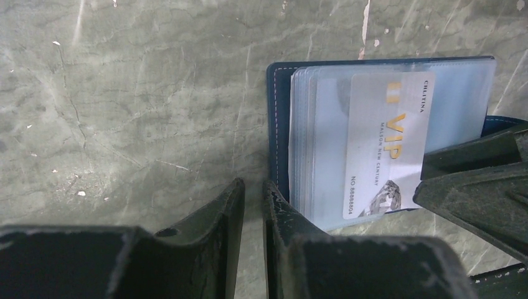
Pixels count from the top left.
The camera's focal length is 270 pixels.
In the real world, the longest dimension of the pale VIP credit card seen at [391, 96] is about 3 inches.
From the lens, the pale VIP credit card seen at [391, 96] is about 6 inches away.
